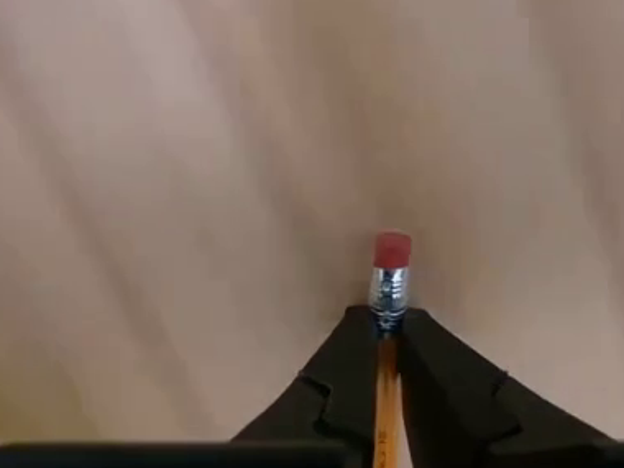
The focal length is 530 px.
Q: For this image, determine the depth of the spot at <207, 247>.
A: 0.130 metres
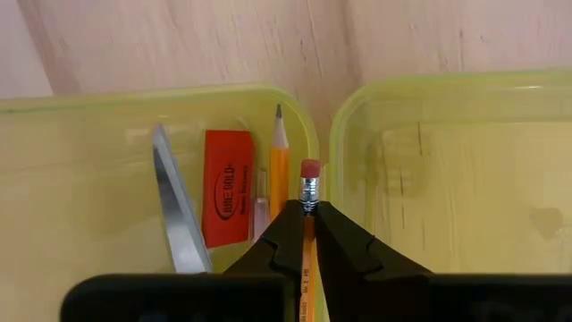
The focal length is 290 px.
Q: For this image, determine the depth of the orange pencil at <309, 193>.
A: 0.102 metres
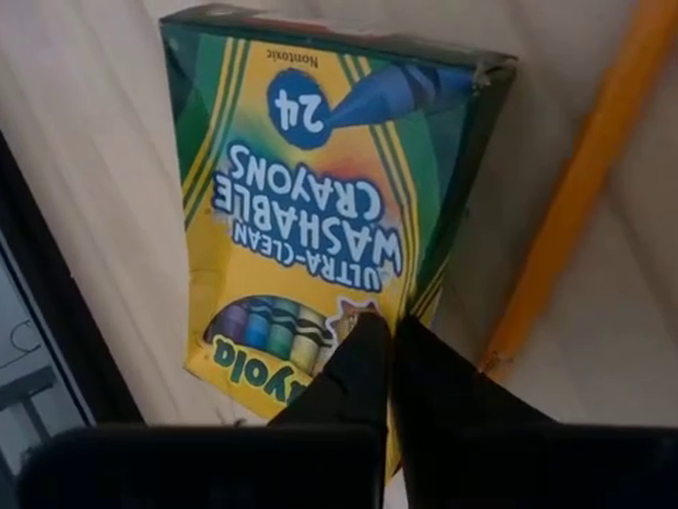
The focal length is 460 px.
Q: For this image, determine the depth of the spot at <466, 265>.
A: 0.110 metres
